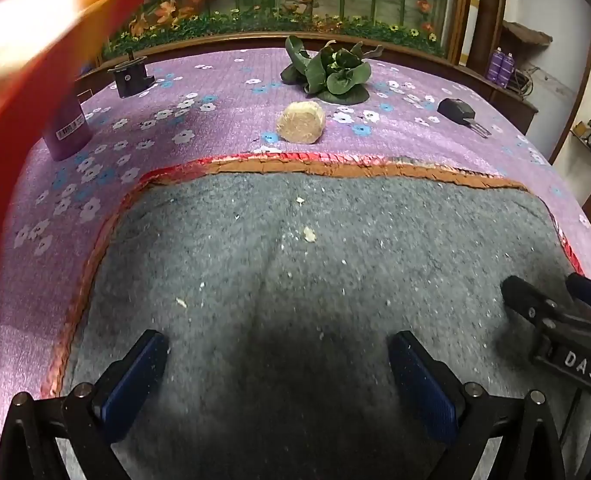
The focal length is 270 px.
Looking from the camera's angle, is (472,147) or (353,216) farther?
(472,147)

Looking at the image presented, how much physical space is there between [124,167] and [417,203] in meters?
0.236

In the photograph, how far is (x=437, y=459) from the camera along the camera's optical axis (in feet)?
0.248

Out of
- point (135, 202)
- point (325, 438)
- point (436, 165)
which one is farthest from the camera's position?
point (436, 165)

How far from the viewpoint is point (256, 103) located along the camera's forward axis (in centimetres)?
27.0

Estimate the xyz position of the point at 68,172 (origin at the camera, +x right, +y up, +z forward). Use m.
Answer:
(-0.229, 0.074, 0.192)

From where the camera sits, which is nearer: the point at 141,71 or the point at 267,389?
the point at 267,389

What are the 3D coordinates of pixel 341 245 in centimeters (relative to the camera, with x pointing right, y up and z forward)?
(2.6, -0.3, 14.6)

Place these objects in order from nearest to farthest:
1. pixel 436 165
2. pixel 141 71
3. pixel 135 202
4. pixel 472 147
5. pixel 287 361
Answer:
pixel 287 361 < pixel 135 202 < pixel 436 165 < pixel 472 147 < pixel 141 71

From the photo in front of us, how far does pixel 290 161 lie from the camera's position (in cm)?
18.1

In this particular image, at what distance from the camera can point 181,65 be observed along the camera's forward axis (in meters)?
0.410

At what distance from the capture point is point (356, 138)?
228 mm

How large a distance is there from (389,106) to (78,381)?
0.397 meters

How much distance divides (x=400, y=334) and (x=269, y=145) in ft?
0.569

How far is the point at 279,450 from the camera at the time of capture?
3.17 inches

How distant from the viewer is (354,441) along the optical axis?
8.4 cm

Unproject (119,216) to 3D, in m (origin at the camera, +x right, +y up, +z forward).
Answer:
(-0.112, 0.017, 0.144)

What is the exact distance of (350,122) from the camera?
253mm

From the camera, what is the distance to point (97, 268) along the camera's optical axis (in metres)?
0.121

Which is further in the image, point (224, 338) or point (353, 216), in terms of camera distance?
point (353, 216)

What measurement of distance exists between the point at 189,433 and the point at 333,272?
0.103 m

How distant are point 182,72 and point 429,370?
51.5 centimetres

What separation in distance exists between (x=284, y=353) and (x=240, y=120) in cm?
22.0
